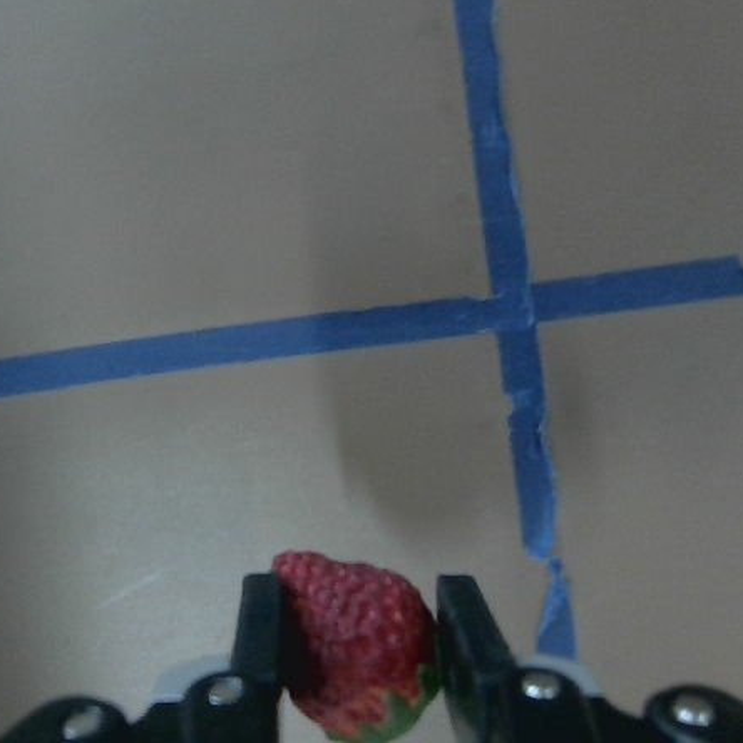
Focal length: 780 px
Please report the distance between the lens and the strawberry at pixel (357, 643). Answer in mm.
Roughly 143 millimetres.
